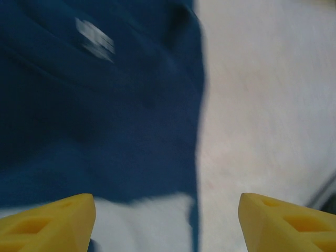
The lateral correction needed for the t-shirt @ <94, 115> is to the left.
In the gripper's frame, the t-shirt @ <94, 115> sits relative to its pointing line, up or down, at 0.8 cm up.
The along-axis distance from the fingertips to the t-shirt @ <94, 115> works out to 8.4 cm.
